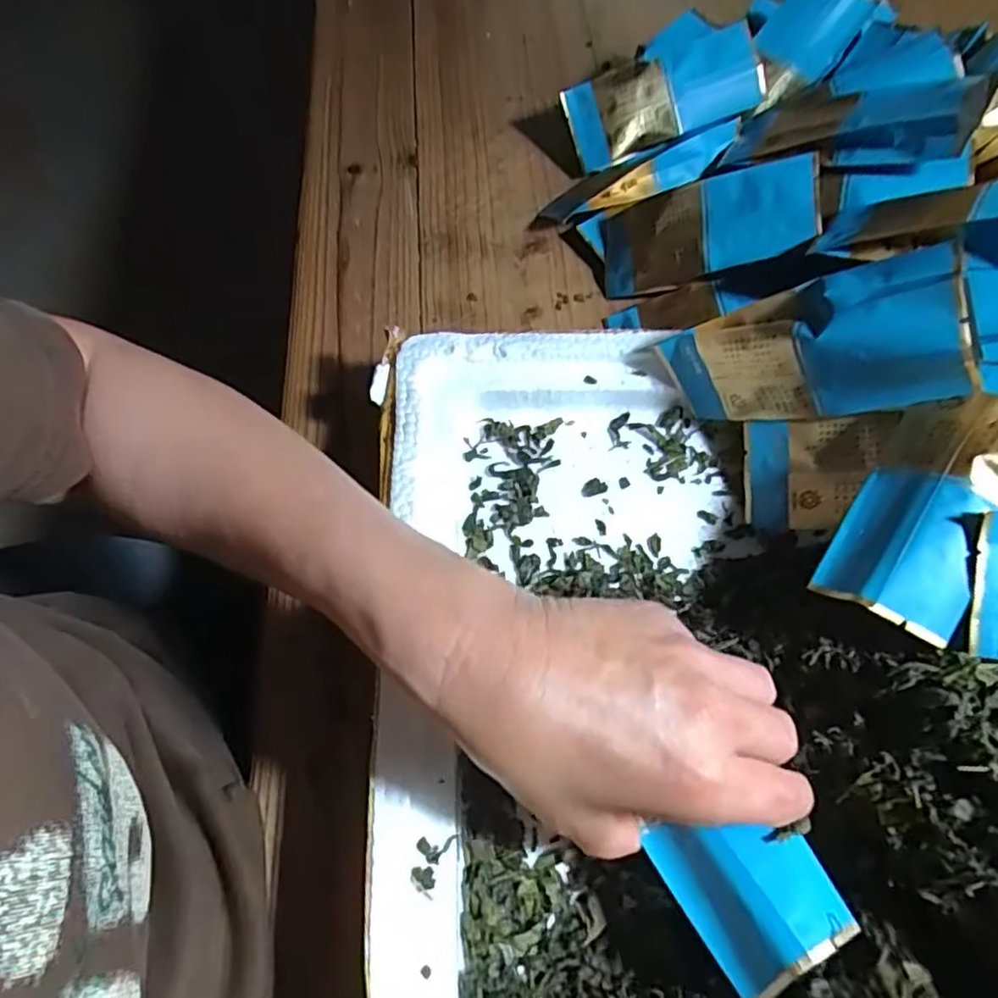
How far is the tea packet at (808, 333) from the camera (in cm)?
31.1
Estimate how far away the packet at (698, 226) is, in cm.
40.0
